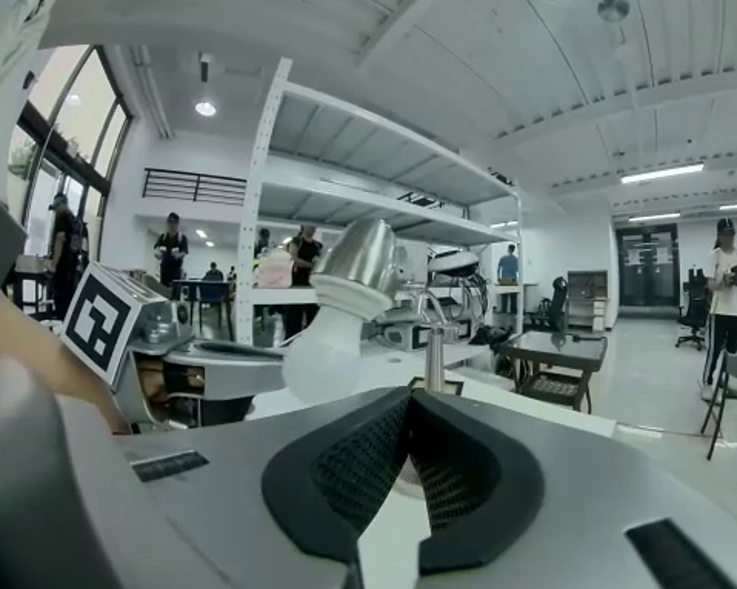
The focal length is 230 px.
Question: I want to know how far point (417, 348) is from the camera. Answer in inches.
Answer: 52.9 in

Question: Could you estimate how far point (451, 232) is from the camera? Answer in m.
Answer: 1.504 m

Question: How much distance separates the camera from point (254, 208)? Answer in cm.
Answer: 73.7 cm

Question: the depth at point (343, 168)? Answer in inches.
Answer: 58.4 in

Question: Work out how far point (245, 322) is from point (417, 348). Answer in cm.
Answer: 93.9 cm

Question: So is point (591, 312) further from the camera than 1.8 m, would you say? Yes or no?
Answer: yes

